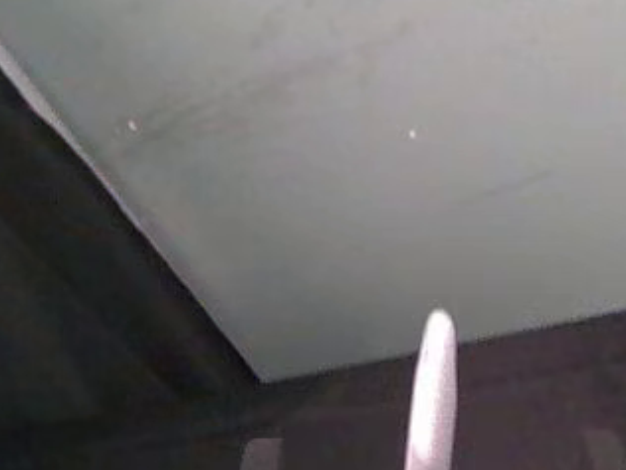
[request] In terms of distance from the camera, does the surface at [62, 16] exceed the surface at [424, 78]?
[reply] yes
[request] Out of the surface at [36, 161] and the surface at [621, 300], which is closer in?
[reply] the surface at [621, 300]
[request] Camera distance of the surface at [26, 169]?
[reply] about 975 mm
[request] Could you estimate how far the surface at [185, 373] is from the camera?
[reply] about 1080 mm
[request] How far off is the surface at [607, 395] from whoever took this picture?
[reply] about 391 mm
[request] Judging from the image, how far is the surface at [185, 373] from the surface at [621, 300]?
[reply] about 576 mm
